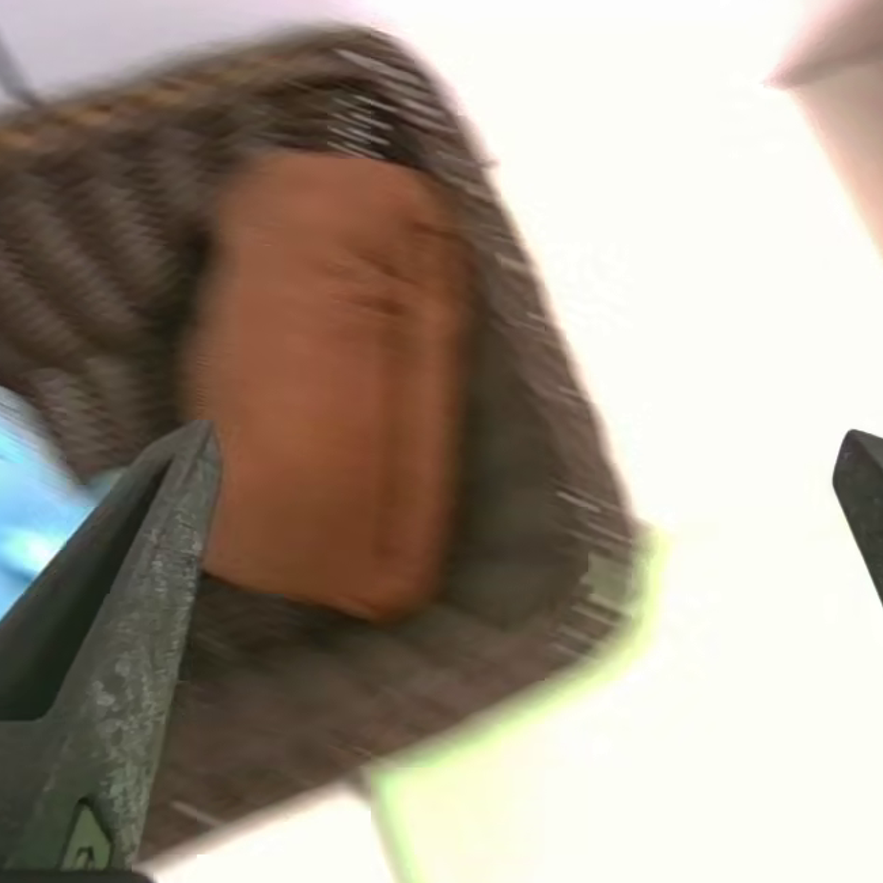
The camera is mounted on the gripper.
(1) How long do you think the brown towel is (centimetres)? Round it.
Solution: 13 centimetres
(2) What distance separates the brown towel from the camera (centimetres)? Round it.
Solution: 24 centimetres
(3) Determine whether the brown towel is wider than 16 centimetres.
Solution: nope
